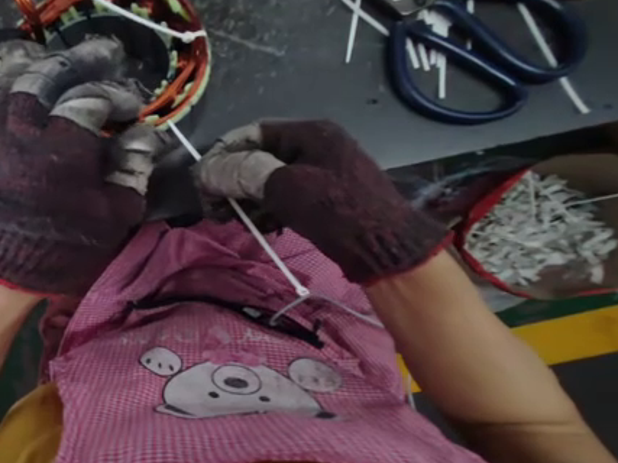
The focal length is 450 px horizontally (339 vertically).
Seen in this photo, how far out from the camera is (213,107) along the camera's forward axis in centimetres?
31.5

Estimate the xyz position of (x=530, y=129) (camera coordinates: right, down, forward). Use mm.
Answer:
(123, -82, 360)

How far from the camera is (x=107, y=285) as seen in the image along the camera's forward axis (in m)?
0.456

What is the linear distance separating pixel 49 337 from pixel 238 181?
0.403 meters

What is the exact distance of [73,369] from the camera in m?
0.296

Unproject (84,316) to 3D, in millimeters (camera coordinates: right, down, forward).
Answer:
(-227, 119, 430)

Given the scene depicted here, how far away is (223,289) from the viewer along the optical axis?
1.546ft

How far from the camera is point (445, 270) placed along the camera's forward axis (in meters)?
0.274

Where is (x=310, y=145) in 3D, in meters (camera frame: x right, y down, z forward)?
(-0.002, -0.055, 0.240)

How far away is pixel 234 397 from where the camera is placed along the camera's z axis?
325mm

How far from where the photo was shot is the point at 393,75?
0.334 metres

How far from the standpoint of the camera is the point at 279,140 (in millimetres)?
241

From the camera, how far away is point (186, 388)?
0.319 meters
